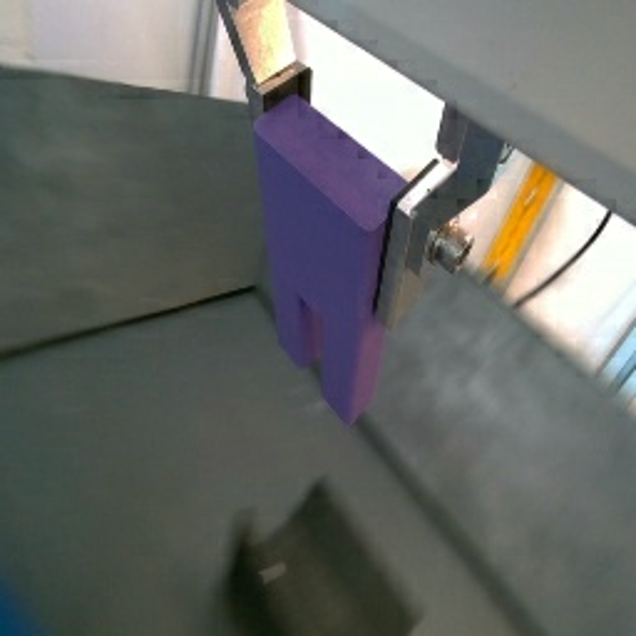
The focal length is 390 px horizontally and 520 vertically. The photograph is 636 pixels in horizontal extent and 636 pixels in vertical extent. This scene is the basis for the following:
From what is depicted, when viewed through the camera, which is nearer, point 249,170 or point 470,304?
point 470,304

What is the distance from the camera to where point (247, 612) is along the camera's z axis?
28.7 centimetres

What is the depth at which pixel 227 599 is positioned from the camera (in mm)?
302

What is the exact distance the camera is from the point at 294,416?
452 millimetres

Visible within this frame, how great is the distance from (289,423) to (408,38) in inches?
15.46

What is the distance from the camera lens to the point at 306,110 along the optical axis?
5.16 inches

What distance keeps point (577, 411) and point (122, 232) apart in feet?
1.73

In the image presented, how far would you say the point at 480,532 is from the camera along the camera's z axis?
0.41 m

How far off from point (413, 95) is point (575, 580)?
51.0cm

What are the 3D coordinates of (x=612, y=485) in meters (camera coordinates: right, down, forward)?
(0.306, 0.125, 0.391)

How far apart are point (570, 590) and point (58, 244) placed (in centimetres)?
57.2

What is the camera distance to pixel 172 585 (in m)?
0.29

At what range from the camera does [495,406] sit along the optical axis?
0.44 metres

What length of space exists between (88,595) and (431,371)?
37.6cm

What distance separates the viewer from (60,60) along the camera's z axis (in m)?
0.75

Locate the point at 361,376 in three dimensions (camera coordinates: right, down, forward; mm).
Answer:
(21, 17, 161)

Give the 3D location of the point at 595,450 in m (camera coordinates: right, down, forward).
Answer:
(0.298, 0.102, 0.404)

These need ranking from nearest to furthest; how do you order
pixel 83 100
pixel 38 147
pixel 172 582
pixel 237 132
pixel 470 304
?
pixel 172 582
pixel 38 147
pixel 83 100
pixel 470 304
pixel 237 132

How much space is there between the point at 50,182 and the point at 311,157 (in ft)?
1.27

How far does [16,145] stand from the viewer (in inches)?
14.76

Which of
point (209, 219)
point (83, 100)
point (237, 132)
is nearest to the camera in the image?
point (83, 100)

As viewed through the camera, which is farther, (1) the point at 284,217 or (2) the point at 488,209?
(2) the point at 488,209

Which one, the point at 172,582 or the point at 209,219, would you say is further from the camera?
the point at 209,219
